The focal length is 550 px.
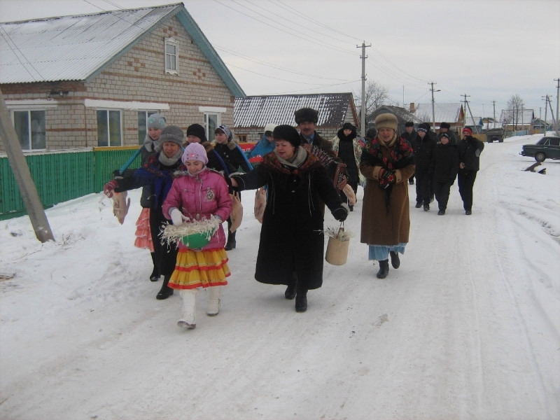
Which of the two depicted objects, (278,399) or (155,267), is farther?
(155,267)

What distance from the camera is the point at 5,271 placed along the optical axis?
611 centimetres

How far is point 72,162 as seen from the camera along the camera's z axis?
13.3m

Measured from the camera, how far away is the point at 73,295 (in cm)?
554

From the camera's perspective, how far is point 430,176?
461 inches

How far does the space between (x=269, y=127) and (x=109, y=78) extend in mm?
11108

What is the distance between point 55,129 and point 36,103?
104 centimetres

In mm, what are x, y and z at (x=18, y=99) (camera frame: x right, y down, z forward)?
(-8178, -3448, 17219)

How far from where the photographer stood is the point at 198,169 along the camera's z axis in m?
4.79

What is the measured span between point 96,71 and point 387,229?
12364 millimetres

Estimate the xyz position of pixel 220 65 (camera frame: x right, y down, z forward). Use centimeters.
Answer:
(-243, -586, 2233)

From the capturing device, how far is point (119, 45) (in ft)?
56.7

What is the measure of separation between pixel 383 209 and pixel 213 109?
1722 cm

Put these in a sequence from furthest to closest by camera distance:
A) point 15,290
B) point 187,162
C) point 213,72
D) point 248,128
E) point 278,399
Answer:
point 248,128, point 213,72, point 15,290, point 187,162, point 278,399

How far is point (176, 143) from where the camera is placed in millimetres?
5355

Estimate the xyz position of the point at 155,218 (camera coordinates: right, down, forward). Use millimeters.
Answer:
(-1255, 88, 5562)

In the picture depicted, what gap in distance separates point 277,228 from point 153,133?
186cm

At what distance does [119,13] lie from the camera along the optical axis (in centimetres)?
2011

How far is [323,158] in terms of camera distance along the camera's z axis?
5617mm

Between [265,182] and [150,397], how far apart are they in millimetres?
2379

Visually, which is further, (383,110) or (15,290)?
(383,110)

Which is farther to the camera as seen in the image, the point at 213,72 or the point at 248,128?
the point at 248,128

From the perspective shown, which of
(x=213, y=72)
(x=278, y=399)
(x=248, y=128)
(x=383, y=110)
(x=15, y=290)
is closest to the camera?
(x=278, y=399)
